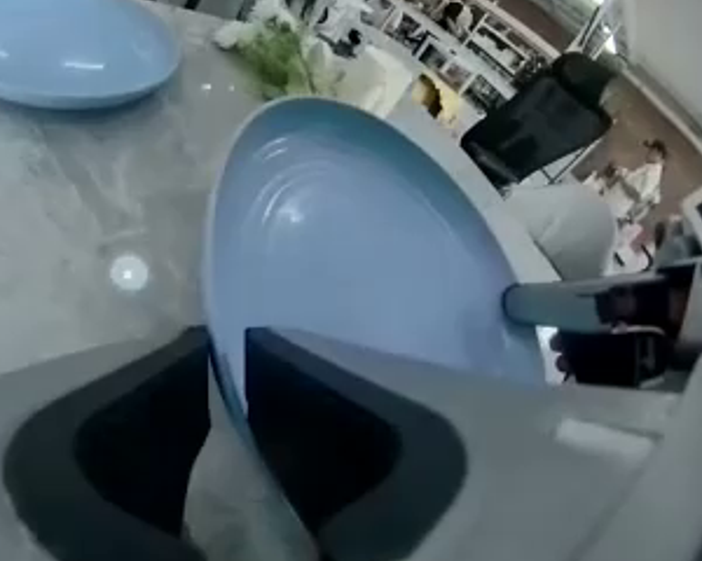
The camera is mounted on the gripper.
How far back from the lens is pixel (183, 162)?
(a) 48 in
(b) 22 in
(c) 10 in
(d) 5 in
c
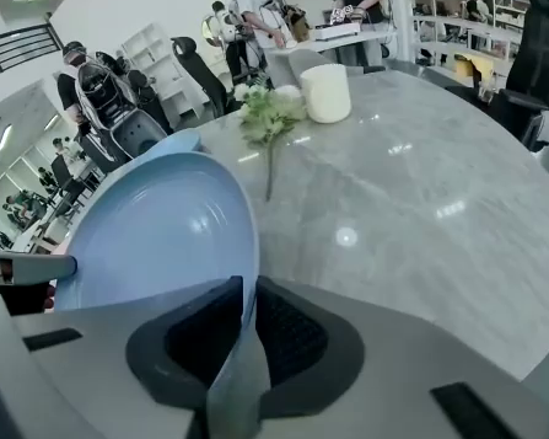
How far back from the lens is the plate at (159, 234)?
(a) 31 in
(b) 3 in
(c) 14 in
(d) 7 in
d
